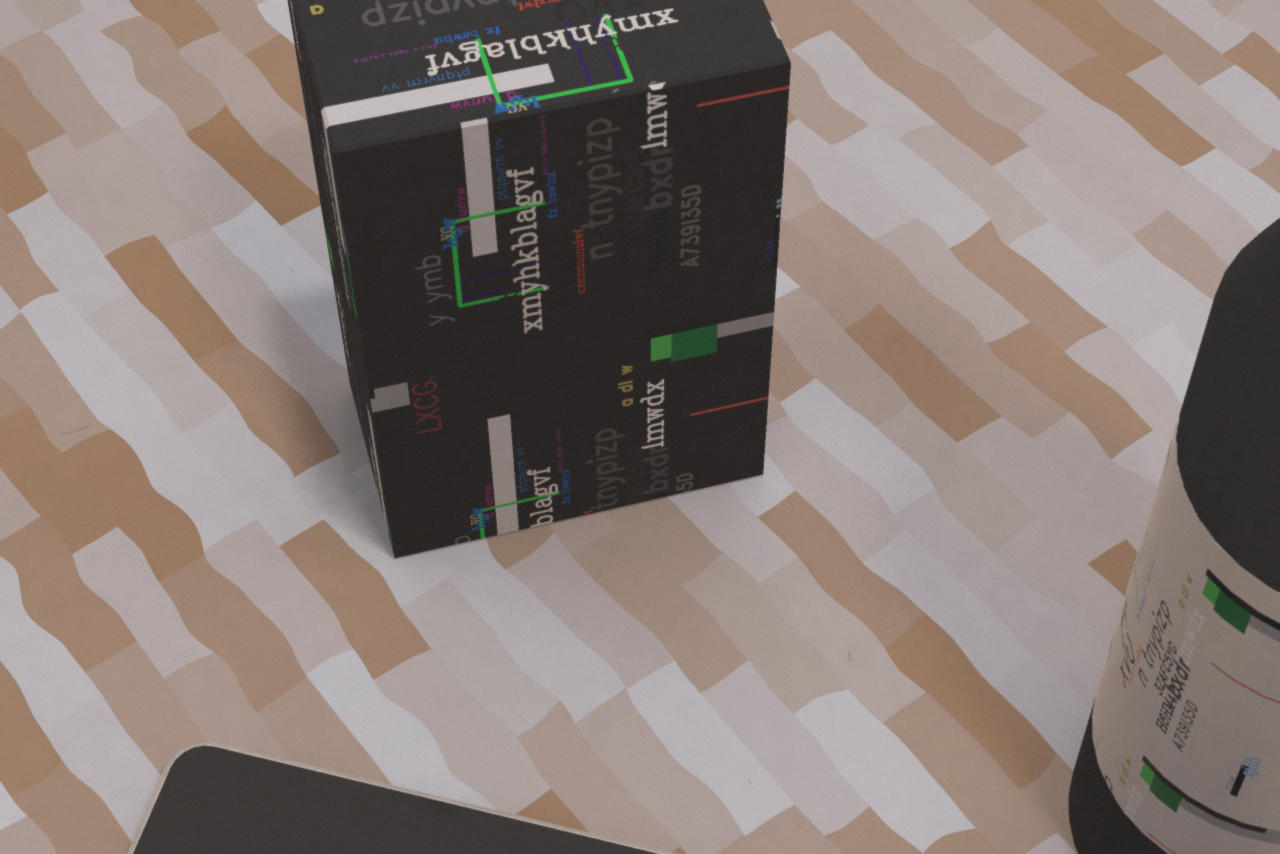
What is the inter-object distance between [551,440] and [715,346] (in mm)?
50

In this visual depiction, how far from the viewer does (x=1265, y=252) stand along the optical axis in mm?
432

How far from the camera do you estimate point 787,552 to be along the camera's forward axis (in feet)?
2.083

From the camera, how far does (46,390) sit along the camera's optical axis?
0.668 metres

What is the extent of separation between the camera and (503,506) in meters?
0.628

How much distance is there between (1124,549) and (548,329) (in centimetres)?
17.4

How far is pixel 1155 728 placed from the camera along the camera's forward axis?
0.511 metres

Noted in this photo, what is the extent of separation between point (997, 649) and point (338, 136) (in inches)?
8.88

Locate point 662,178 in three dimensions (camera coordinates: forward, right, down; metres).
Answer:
(0.543, 0.005, -0.057)

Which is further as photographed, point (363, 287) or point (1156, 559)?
point (363, 287)

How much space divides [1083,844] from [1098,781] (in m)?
0.028

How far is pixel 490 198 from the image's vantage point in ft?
1.747

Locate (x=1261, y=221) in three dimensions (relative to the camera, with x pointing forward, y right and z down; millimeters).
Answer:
(706, 186, -61)

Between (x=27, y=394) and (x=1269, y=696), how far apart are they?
14.27 inches

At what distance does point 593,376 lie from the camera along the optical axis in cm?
59.4

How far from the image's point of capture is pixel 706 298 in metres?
0.582

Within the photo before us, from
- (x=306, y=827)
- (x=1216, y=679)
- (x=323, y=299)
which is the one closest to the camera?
(x=1216, y=679)

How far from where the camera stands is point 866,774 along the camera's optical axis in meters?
0.594

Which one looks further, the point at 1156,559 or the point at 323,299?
the point at 323,299

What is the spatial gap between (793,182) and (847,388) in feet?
0.263

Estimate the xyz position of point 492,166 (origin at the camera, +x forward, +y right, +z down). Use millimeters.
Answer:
(525, -33, -58)

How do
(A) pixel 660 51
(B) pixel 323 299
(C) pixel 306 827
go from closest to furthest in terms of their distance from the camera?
(A) pixel 660 51 < (C) pixel 306 827 < (B) pixel 323 299

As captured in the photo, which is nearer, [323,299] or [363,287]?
[363,287]
